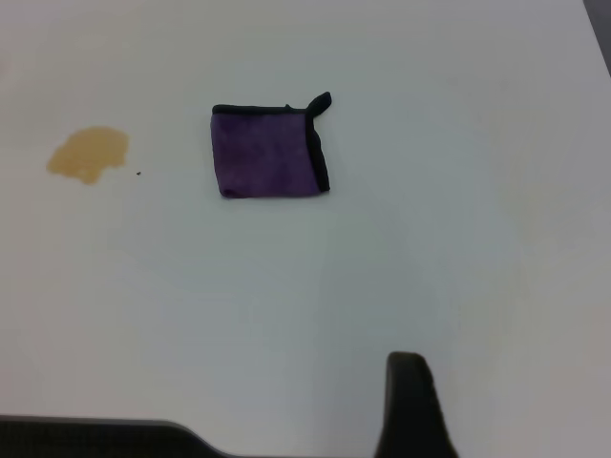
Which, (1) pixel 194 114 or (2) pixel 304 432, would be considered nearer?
(2) pixel 304 432

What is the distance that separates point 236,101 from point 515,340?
0.38 m

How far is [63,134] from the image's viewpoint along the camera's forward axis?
61.9 centimetres

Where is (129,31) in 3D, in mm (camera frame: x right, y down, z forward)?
(-206, -245, 707)

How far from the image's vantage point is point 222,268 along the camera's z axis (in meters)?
0.54

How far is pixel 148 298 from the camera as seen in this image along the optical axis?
520 millimetres

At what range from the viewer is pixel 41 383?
47.9 cm

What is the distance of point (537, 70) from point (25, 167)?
57.4cm

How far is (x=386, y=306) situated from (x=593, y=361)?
17.7 centimetres

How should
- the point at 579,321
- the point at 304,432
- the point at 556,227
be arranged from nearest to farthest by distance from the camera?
the point at 304,432 < the point at 579,321 < the point at 556,227

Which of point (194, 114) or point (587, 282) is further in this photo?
point (194, 114)

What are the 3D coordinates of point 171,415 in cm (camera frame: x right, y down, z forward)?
(-10.3, 14.5, 46.6)

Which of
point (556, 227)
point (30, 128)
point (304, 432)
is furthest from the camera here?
point (30, 128)

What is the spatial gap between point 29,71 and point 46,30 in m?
0.07

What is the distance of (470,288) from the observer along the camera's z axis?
529 mm

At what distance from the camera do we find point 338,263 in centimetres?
54.0

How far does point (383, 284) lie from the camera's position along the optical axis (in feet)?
1.74

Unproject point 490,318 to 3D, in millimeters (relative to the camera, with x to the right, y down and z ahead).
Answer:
(167, 74, 514)

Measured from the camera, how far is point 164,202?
57.5cm

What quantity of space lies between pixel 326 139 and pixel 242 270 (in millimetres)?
180

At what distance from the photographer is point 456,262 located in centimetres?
54.3

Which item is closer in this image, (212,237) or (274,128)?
(212,237)

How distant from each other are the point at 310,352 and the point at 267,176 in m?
0.19
